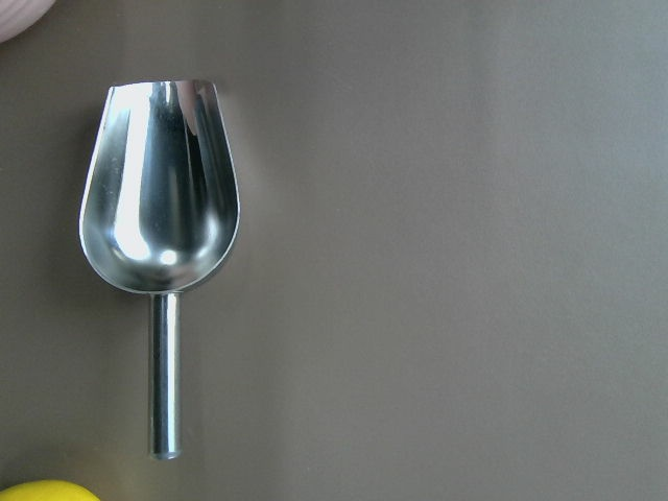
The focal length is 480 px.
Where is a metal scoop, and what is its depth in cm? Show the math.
Location: (159, 219)
Edges: (82, 249), (207, 275)
Size in the image = √((207 − 82)² + (275 − 249)²) = 128 px
Actual size ≈ 7.6 cm
Depth = focal length × actual size / size in the image = 480 × 7.6 / 128 = 28.5 cm
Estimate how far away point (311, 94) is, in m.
0.331
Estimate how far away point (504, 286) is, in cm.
32.9
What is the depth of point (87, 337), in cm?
33.4
